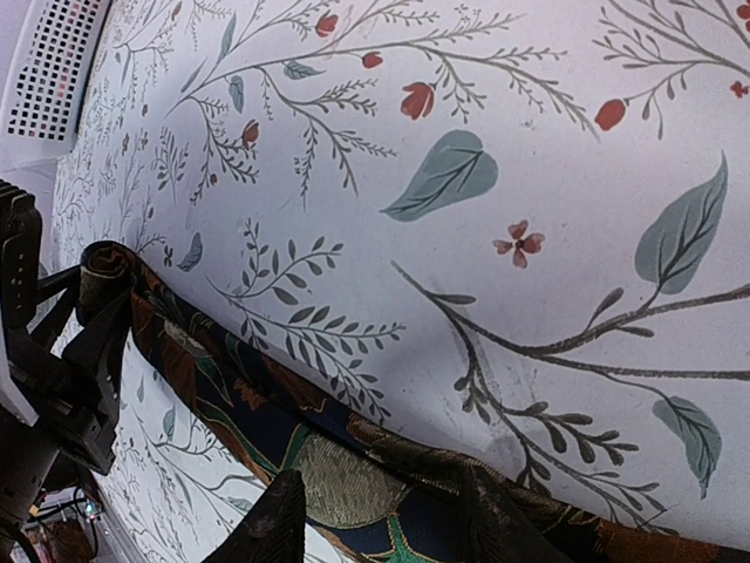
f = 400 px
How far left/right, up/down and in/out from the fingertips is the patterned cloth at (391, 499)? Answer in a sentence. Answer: I can touch the patterned cloth at (391, 499) with my fingertips by moving 0.3 cm right, 1.2 cm down and 0.3 cm forward.
